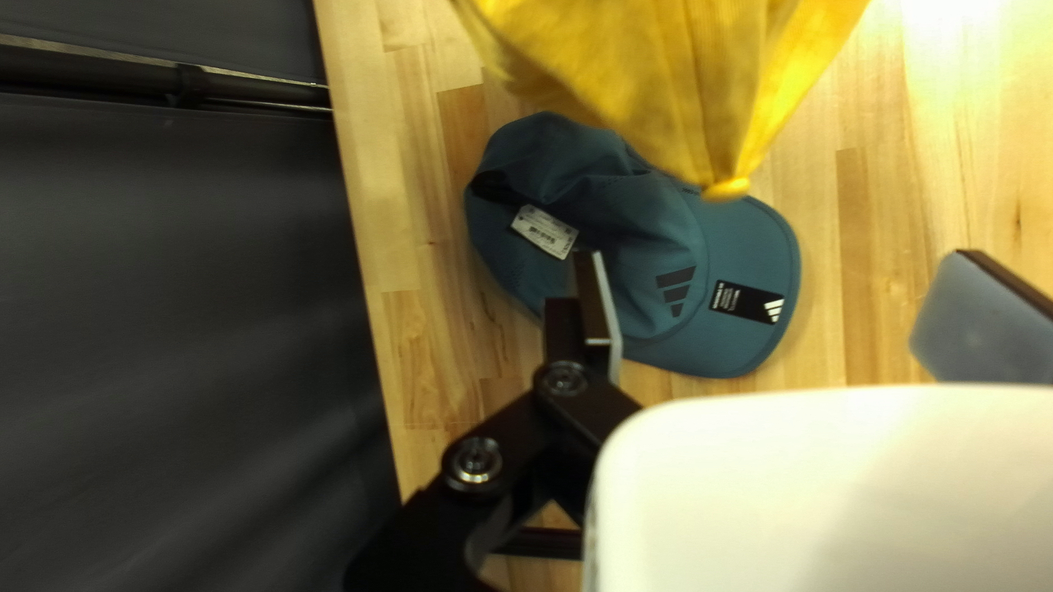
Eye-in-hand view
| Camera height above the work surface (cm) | 50 |
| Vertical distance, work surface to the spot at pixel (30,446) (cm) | 26 |
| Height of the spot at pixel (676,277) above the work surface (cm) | 5 |
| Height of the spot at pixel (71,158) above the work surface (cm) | 21 |
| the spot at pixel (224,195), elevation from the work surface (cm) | 9 |
